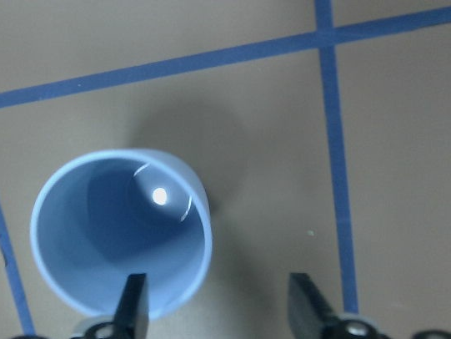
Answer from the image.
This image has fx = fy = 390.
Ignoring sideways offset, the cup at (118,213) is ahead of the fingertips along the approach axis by 10.3 cm.
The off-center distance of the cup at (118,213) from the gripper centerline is 6.2 cm to the left.
